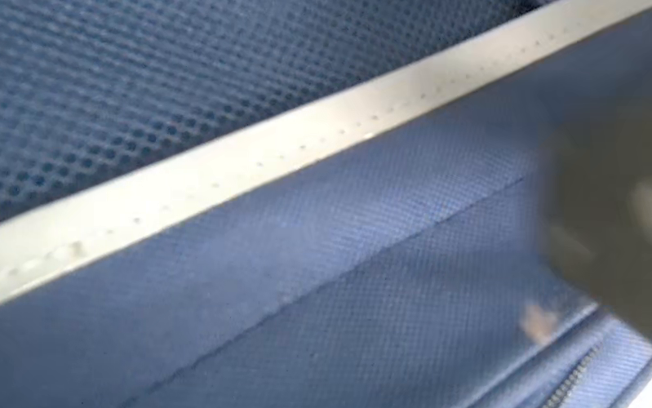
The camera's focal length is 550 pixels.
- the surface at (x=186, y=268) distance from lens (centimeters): 8
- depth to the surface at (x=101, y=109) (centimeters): 8
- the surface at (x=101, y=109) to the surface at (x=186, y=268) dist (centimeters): 2
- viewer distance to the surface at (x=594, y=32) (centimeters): 11
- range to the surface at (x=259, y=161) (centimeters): 8
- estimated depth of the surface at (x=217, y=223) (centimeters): 8
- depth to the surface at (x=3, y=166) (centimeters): 8
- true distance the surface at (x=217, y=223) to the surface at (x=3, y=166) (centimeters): 2
